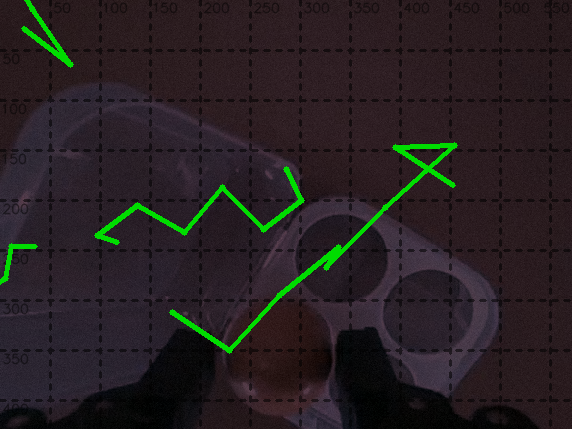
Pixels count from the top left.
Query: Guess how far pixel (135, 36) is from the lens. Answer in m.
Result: 0.20 m
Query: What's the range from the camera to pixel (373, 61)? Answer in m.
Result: 0.19 m
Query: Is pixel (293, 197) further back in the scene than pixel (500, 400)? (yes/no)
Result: no
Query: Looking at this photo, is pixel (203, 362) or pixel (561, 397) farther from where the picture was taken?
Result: pixel (561, 397)
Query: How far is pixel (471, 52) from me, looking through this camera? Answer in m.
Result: 0.19 m
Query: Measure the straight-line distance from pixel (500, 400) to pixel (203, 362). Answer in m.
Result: 0.19 m
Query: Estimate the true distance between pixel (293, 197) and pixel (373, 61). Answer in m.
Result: 0.08 m
